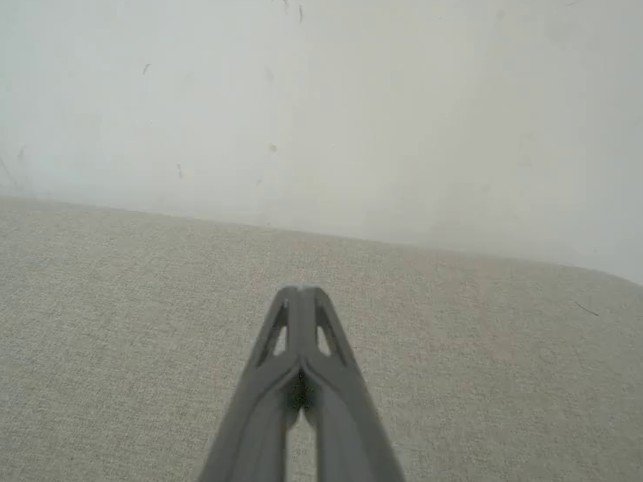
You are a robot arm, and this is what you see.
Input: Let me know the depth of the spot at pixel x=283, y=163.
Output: About 0.544 m.
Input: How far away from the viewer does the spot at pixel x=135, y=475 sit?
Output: About 0.210 m.
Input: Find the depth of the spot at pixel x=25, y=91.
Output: About 0.522 m.
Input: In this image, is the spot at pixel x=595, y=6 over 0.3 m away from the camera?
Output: Yes.
